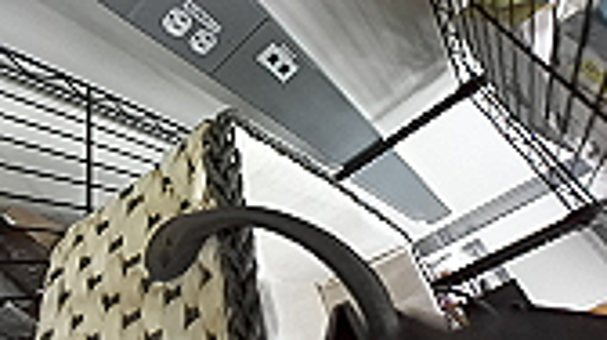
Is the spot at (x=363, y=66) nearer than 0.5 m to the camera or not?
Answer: Nope
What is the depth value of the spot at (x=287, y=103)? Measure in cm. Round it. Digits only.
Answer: 57
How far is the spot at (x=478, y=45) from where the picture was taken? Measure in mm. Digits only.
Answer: 510
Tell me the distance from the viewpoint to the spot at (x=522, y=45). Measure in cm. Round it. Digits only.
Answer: 37
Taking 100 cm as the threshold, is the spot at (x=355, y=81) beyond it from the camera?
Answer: Nope
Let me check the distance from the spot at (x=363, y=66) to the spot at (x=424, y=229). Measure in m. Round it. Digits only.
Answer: 1.18
